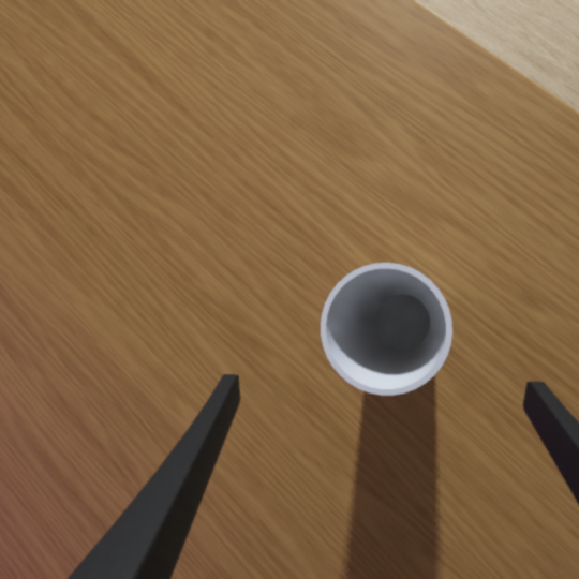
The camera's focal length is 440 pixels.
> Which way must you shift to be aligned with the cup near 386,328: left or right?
right
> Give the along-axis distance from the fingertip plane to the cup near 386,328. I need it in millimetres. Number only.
180
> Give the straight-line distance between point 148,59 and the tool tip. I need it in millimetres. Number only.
395
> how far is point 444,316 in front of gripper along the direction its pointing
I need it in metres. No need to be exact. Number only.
0.08
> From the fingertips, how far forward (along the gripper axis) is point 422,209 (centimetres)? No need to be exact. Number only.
21
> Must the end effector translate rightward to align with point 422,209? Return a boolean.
true
